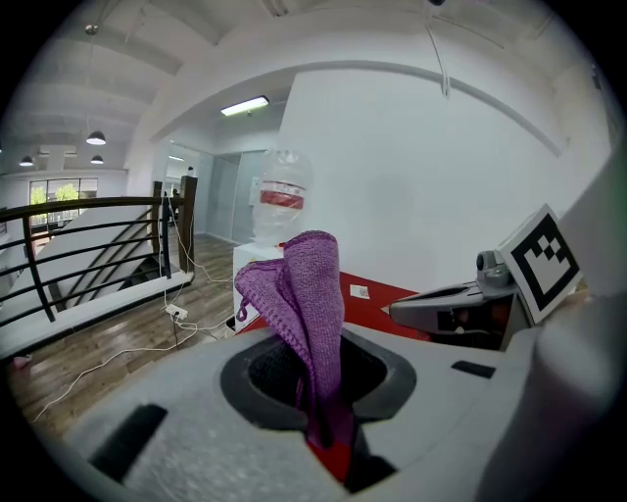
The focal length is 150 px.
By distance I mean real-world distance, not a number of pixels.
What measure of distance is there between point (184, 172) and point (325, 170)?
4043 millimetres

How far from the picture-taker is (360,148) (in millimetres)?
720

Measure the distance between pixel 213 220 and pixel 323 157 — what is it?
13.328ft

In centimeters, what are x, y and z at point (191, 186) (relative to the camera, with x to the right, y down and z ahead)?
(-138.3, -71.9, 131.2)

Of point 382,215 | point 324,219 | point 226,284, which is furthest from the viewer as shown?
point 226,284

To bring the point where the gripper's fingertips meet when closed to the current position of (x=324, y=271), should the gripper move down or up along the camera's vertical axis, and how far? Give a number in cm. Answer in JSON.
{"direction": "up", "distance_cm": 4.2}

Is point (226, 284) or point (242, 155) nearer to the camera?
point (226, 284)

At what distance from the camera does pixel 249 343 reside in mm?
65

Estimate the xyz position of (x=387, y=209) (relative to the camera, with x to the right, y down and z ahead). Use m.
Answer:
(0.392, -0.220, 0.730)

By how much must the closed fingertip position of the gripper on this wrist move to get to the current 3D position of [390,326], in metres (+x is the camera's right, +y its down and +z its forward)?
(0.254, 0.208, 0.335)

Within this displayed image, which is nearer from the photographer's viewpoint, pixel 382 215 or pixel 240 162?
pixel 382 215

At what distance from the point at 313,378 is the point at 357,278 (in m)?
0.769

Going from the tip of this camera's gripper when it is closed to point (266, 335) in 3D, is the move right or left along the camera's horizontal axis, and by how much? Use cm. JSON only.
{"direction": "left", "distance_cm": 3.5}

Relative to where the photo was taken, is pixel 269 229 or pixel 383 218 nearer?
pixel 269 229

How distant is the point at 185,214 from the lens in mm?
1340

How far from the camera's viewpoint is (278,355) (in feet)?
0.221

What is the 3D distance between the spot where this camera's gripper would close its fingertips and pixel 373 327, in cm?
42.1

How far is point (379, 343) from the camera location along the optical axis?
6.7 cm

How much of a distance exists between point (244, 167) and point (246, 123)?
1100mm

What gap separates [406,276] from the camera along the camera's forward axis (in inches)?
29.42

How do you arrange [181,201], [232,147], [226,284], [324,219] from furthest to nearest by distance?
[232,147] > [226,284] > [181,201] > [324,219]

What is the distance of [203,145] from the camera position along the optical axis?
2678 mm

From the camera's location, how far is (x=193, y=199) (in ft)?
4.513

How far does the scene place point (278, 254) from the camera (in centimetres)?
66.8

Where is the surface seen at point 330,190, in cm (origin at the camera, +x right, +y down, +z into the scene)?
(9.3, -34.0, 80.4)

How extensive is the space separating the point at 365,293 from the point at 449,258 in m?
0.540

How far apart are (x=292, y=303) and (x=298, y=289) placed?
11 millimetres
